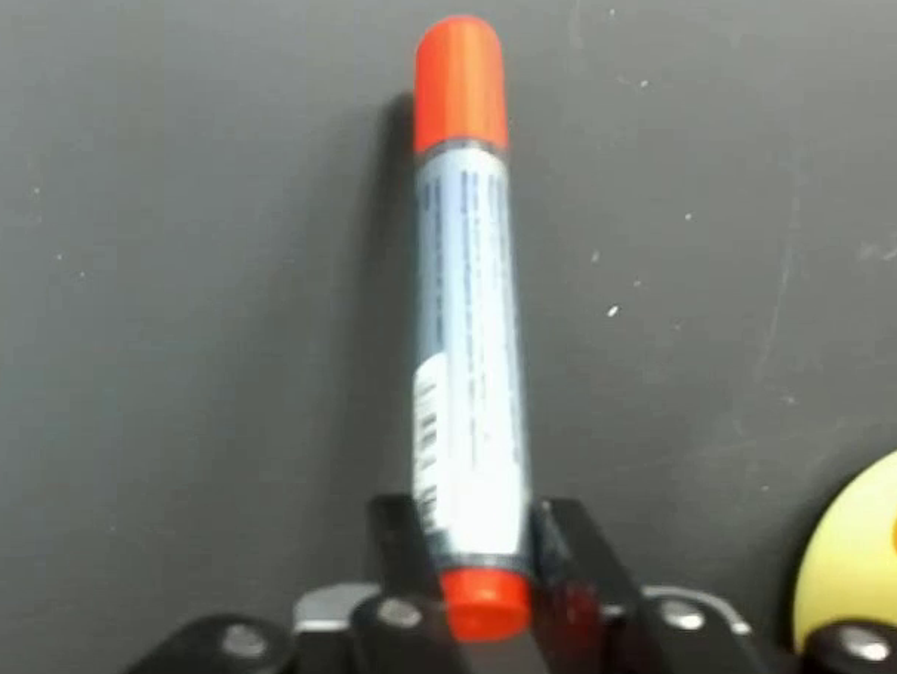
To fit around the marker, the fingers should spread 17 mm.
